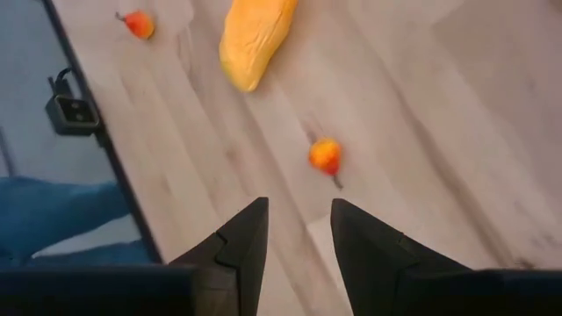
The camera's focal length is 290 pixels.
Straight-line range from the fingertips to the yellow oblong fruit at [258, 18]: 8.0 in.
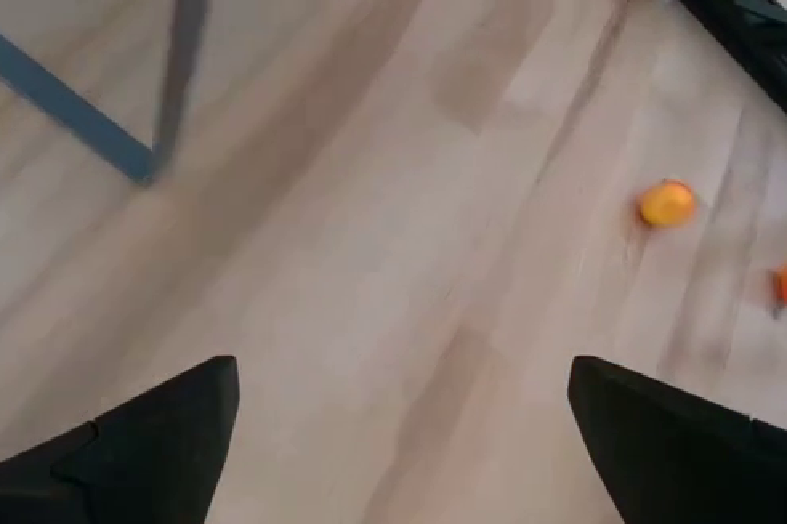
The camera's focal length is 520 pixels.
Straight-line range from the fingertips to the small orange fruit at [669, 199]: 11.7 in.
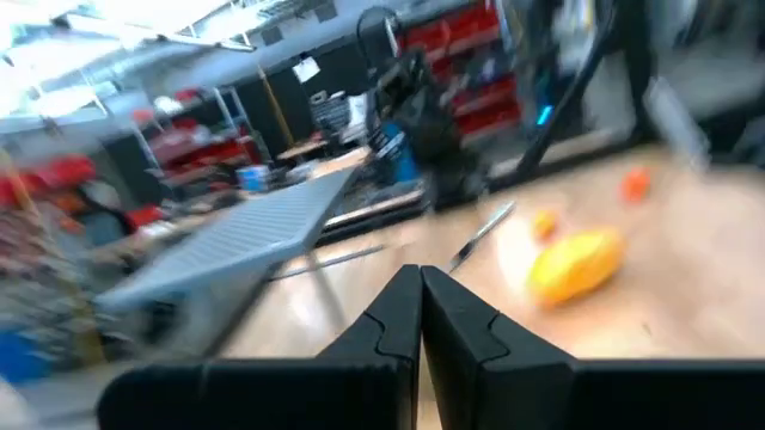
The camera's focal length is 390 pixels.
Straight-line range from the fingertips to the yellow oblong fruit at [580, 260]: 12.3 in.
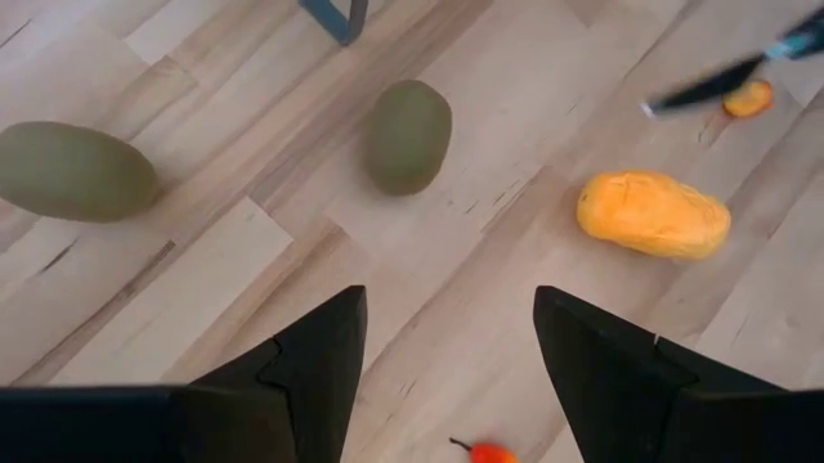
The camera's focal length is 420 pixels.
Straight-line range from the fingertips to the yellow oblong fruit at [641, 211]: 8.3 in.
